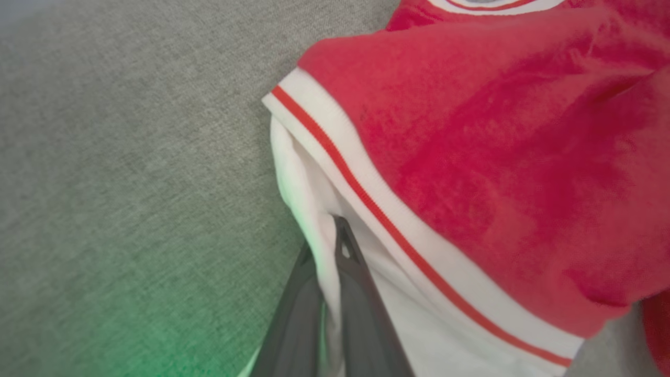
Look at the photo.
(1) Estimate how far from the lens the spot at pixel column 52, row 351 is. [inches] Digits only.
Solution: 2.7
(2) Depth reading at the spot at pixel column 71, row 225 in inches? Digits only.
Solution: 2.9
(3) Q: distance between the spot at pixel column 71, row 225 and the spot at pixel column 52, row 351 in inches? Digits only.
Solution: 1.4
